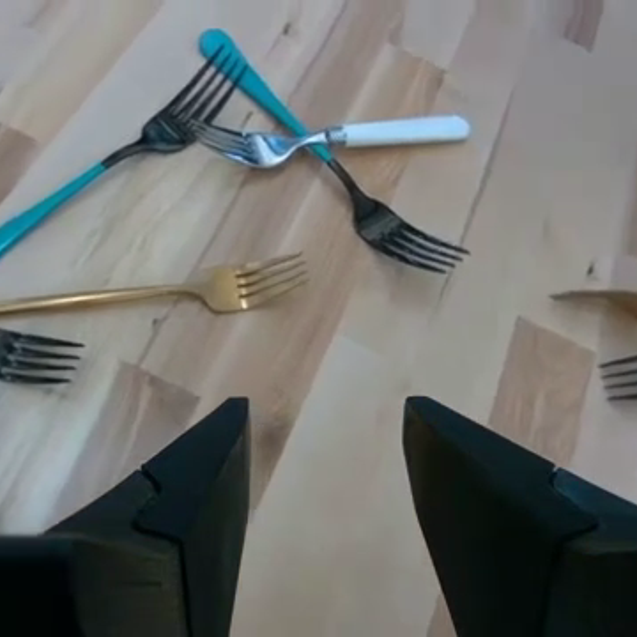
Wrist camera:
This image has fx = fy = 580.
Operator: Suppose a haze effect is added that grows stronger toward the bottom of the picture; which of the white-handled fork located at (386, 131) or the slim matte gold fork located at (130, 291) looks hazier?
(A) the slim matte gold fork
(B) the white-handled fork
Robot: A
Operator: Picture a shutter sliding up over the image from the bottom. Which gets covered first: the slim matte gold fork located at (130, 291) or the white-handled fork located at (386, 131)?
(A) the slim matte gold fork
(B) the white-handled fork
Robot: A
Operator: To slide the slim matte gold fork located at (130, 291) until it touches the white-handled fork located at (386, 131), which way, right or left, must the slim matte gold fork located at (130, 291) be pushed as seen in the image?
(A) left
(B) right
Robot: B
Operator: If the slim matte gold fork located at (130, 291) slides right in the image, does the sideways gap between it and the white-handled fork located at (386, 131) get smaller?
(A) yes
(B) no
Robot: A
